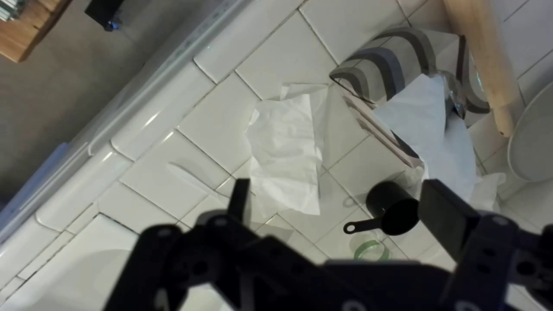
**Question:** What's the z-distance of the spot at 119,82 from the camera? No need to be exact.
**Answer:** Roughly 125 cm

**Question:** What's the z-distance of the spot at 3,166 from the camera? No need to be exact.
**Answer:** Roughly 129 cm

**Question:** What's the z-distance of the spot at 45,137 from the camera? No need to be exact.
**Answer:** Roughly 128 cm

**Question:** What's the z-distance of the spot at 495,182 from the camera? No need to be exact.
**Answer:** Roughly 58 cm

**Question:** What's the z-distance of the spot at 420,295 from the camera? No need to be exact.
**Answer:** Roughly 8 cm

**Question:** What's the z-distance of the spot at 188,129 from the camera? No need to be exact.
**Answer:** Roughly 43 cm

